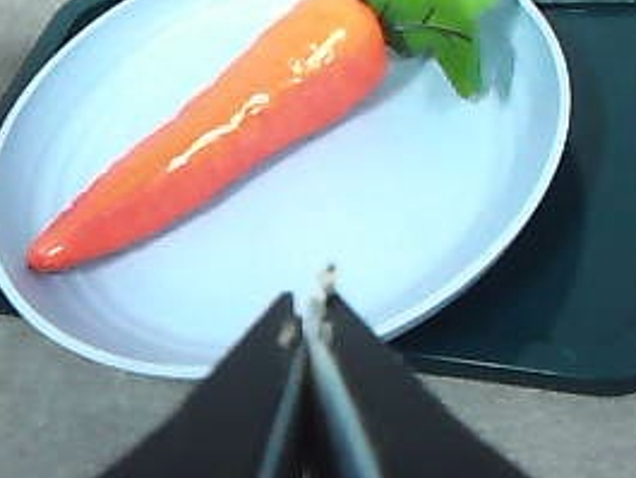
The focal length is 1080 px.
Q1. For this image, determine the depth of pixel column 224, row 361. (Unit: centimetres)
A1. I'd say 11 centimetres.

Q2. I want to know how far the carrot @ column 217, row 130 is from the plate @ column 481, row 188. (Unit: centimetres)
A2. Close to 9 centimetres.

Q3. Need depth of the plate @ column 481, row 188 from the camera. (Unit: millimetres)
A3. 346 millimetres.

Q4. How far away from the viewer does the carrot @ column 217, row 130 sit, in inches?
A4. I'd estimate 14 inches.

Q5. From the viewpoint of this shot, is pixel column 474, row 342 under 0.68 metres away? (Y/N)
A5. Y

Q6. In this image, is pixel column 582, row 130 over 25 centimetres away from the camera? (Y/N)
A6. Y

